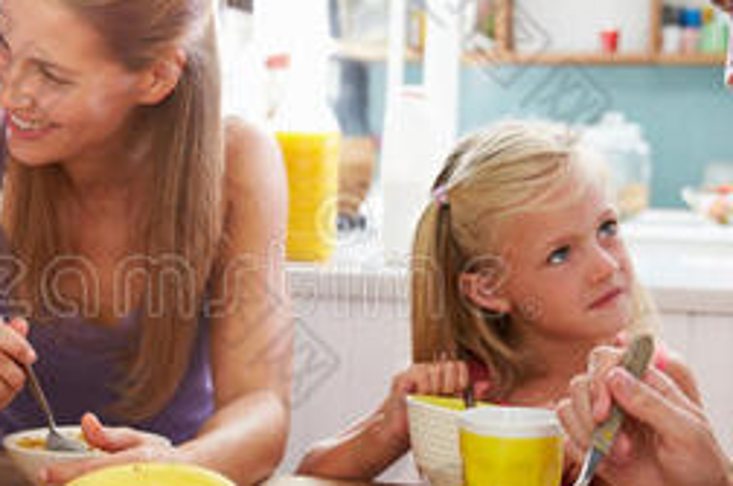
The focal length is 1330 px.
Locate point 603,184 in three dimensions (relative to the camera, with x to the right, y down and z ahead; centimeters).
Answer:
(32, -8, 186)

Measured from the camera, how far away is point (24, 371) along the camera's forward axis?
4.24ft

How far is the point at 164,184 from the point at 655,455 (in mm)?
784

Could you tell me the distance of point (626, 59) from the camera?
7062mm

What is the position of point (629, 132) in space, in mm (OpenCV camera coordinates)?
(1190, -505, 6311)

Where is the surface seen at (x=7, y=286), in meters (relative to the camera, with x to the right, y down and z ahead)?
(-0.48, 0.06, 1.73)

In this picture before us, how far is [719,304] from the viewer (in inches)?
91.9

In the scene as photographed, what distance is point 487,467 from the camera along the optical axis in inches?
46.1

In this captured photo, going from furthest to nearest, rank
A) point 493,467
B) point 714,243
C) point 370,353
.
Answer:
point 714,243
point 370,353
point 493,467

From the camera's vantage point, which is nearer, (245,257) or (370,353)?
(245,257)

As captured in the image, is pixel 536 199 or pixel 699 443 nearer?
pixel 699 443

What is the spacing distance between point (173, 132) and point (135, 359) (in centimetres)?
30

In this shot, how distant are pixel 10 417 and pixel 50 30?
55 centimetres

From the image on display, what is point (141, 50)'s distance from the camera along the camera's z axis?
5.34 ft

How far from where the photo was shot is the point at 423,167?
2.58m

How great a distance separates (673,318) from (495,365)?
625 millimetres

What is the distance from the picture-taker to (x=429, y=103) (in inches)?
102

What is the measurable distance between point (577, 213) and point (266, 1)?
2.90m

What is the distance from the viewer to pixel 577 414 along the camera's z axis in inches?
46.7

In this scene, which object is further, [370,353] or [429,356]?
[370,353]

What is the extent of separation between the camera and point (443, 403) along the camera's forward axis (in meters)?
1.37

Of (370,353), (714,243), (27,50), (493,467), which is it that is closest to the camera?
(493,467)

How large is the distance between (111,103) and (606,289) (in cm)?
68
